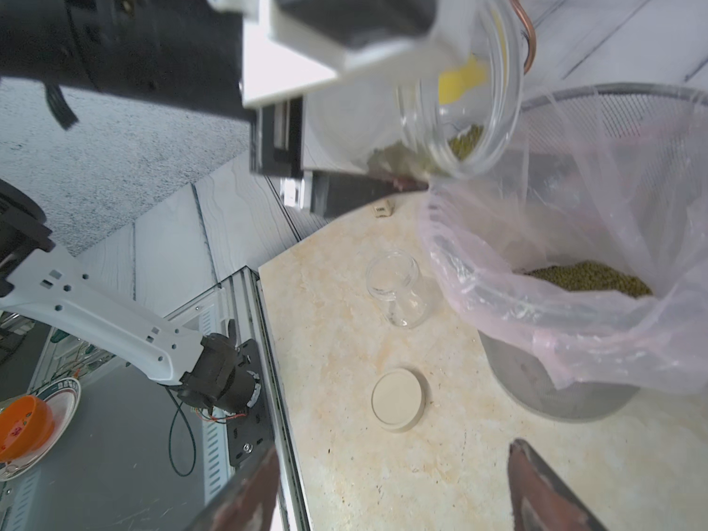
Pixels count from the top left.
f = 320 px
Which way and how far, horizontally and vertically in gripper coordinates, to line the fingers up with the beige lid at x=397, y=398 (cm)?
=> 0.2 cm to the right, 26.3 cm down
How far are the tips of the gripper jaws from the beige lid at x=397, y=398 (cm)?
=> ~36.8 cm
